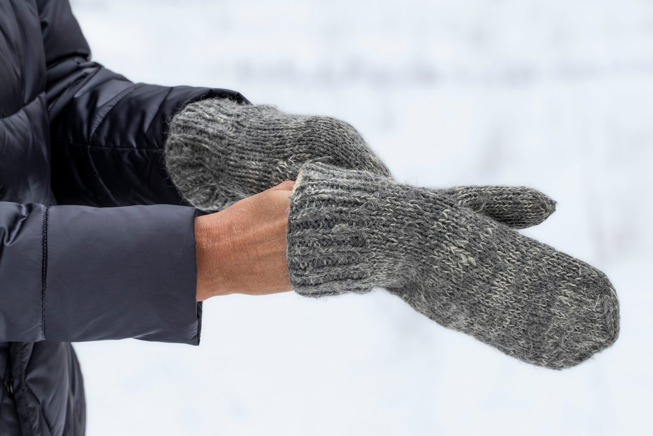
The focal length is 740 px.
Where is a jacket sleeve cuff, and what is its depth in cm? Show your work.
Pixel: (121, 274)
Edges: (46, 267), (196, 279)
Size in pixels = sqrt((196 - 46)^2 + (279 - 267)^2) = 150 px
Real size: about 12.0 cm
Distance = focal length * real size / size in pixels = 740 * 12.0 / 150 = 59.2 cm
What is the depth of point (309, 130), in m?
0.742
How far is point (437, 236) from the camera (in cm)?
64.1
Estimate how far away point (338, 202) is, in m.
0.644
